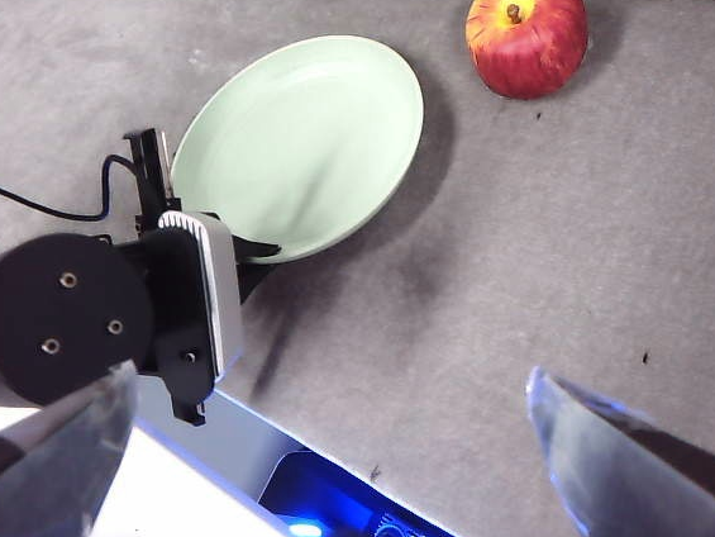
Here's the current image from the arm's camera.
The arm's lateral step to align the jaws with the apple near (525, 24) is 10.8 centimetres right.
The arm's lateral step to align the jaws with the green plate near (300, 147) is 2.8 centimetres left.
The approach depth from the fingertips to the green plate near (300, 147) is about 33.8 centimetres.
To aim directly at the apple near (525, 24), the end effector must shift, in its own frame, up.
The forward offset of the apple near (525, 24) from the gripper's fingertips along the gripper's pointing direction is 24.0 centimetres.
